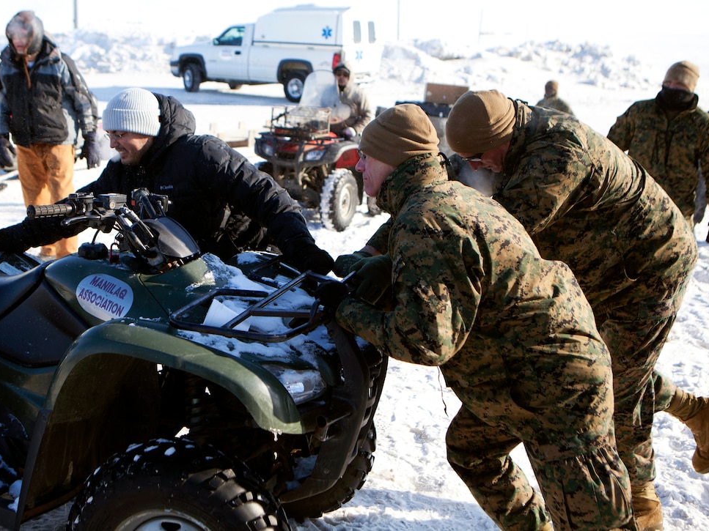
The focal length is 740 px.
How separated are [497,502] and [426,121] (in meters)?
1.38

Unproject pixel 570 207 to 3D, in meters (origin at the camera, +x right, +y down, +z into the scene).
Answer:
(0.86, -0.23, 2.95)

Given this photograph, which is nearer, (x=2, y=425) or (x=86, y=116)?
(x=2, y=425)

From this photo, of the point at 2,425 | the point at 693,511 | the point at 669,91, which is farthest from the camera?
the point at 669,91

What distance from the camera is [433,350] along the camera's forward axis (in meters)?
2.12

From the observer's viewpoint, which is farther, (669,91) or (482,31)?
(482,31)

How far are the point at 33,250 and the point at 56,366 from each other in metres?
4.54

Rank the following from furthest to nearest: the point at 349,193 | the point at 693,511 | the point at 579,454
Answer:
the point at 349,193, the point at 693,511, the point at 579,454

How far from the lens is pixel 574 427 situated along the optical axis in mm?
2329

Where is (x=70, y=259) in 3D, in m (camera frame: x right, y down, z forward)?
(-1.04, -0.02, 2.69)

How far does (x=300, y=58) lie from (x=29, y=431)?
19.1m

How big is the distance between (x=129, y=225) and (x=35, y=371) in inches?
25.4

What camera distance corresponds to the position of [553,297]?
7.60 feet

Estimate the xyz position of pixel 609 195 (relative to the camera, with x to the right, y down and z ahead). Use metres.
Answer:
(1.02, -0.28, 2.98)

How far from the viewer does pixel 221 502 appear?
2.11 m

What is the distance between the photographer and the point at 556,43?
35485 mm

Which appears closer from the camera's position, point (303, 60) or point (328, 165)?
point (328, 165)

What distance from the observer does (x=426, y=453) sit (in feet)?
12.2

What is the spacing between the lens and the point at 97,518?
7.31 feet

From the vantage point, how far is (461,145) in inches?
113

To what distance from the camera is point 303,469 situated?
8.47ft

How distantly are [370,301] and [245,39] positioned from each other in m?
20.1

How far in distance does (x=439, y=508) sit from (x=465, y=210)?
5.37 ft
